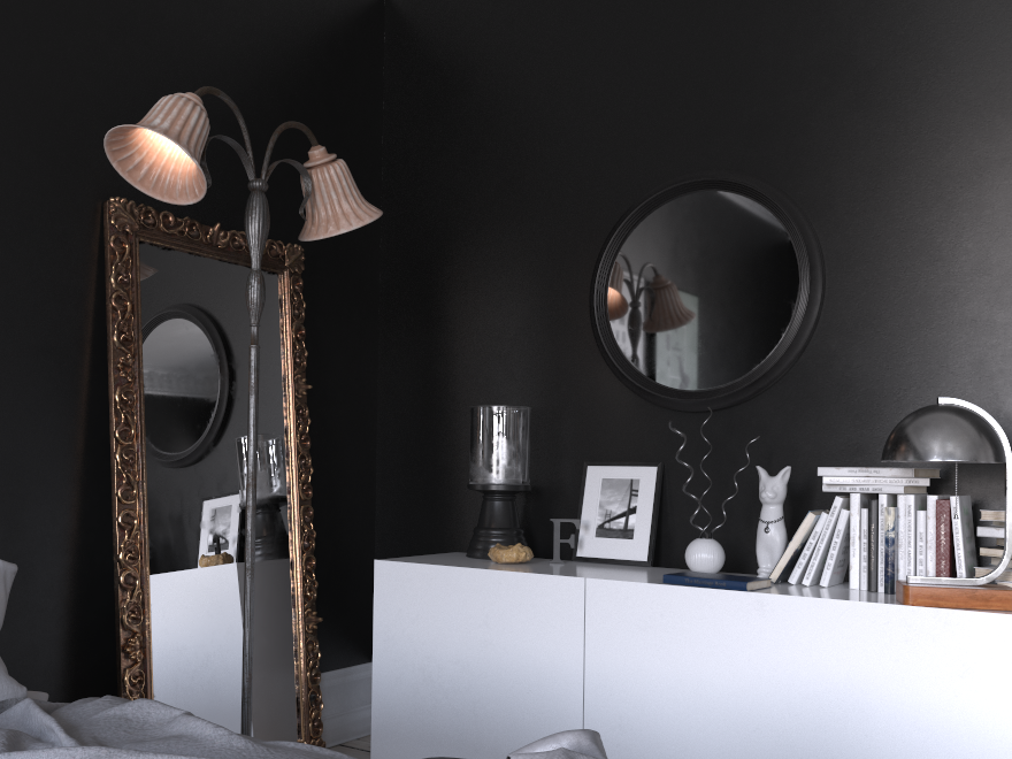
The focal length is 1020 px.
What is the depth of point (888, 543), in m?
3.26
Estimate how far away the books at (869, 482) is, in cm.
330.1
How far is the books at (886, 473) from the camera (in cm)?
332.4
